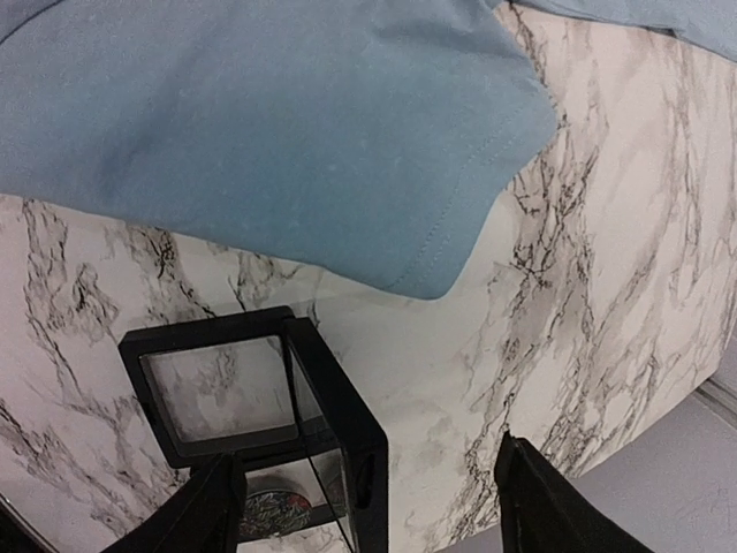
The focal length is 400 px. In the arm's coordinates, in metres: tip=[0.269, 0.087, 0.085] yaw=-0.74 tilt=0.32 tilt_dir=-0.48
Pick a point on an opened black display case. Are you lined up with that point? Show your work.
Opened black display case: pixel (335, 416)
Where the gripper would land: (363, 474)
Gap right in the image ≈ -0.004 m
Gap up in the image ≈ 0.016 m
Image right, in the arm's axes = (cos(yaw), sin(yaw)) = (cos(-0.74), sin(-0.74)) = (0.738, -0.674)
Image up, in the arm's axes = (-sin(yaw), cos(yaw)) = (0.674, 0.738)
Move = gap right * image right + gap up * image up = -0.004 * (0.738, -0.674) + 0.016 * (0.674, 0.738) = (0.008, 0.015) m
Goal = tip + move = (0.269, 0.087) + (0.008, 0.015) = (0.277, 0.102) m
Length of the move = sqrt(0.008^2 + 0.015^2) = 0.017 m
Lined up (within 0.02 m)? 0.017 < 0.02, so yes
